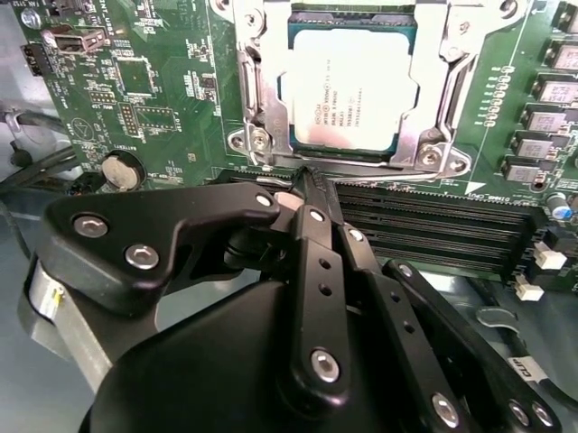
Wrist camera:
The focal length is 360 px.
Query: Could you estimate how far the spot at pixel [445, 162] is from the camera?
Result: approx. 14.5 cm
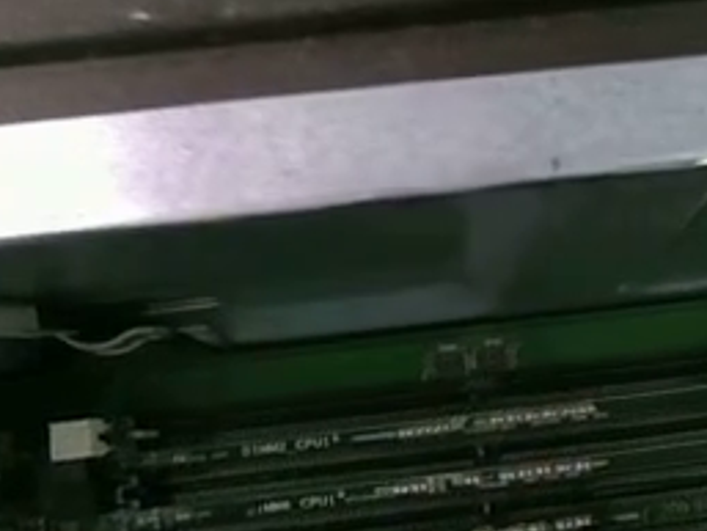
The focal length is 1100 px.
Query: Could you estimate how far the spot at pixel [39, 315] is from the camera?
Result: approx. 17.8 cm
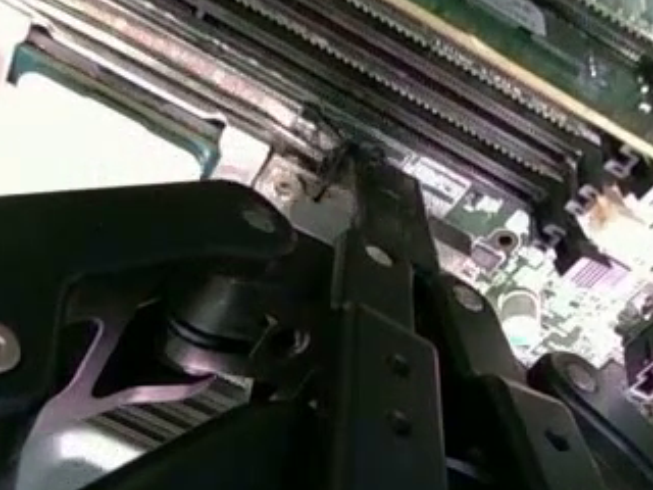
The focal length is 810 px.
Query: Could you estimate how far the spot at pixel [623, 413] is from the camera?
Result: approx. 12.0 cm
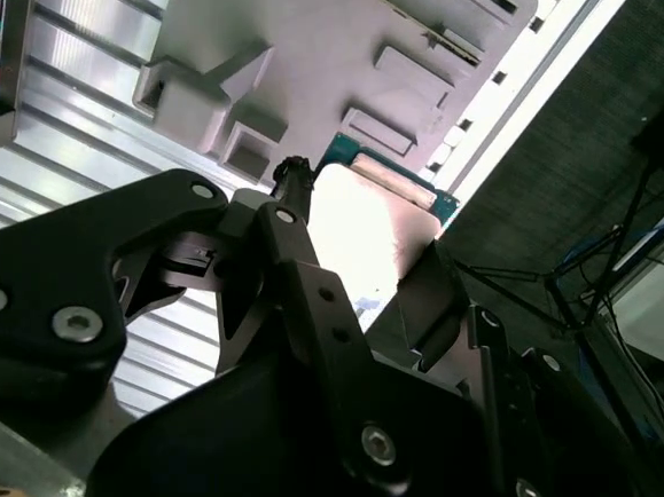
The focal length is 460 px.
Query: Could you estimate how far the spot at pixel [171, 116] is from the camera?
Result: approx. 20.8 cm
